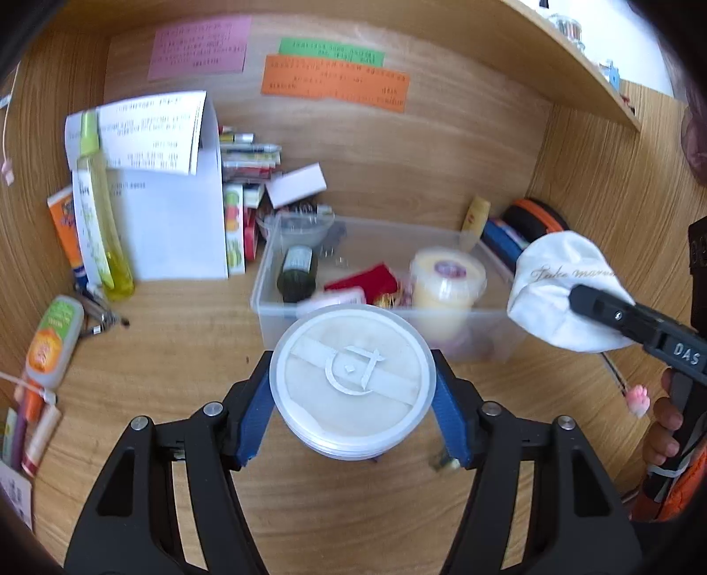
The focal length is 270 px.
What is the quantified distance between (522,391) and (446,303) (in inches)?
5.94

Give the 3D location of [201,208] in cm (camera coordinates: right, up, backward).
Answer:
(-16.2, 8.2, -24.9)

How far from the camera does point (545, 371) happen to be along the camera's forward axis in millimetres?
259

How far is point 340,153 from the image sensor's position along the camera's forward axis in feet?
1.214

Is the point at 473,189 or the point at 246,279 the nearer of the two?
the point at 246,279

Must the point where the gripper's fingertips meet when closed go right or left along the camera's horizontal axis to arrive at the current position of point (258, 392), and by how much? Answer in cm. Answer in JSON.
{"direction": "left", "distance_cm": 3.3}

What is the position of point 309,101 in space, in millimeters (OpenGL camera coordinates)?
(-61, 255, -312)

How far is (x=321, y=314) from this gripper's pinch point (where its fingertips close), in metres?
0.033

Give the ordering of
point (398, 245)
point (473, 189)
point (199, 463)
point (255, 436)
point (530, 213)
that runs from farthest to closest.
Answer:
point (473, 189)
point (530, 213)
point (398, 245)
point (255, 436)
point (199, 463)

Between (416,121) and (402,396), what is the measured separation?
0.406m

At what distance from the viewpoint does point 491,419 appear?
67mm

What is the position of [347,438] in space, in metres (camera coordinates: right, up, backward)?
(-0.002, -0.051, -0.080)

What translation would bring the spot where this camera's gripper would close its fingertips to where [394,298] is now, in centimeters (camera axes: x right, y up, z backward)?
(4.1, 2.2, -13.8)

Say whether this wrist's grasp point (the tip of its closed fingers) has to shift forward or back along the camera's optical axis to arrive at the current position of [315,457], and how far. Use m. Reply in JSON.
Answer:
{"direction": "forward", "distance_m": 0.035}

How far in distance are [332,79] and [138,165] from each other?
272 mm

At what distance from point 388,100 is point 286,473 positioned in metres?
0.451

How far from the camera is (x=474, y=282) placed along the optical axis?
20.7 cm

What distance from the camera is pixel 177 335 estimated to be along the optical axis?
224mm

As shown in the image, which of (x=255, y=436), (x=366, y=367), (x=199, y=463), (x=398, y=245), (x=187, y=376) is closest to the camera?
(x=199, y=463)

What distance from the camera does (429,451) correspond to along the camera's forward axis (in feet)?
0.584

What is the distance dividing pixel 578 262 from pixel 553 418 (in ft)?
0.589

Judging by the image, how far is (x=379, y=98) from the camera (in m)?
0.327

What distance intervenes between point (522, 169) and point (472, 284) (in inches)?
16.34

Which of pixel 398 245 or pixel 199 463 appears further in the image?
pixel 398 245

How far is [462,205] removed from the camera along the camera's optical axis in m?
0.471

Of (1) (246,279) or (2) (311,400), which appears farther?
(1) (246,279)

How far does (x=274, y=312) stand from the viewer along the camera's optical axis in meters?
0.177
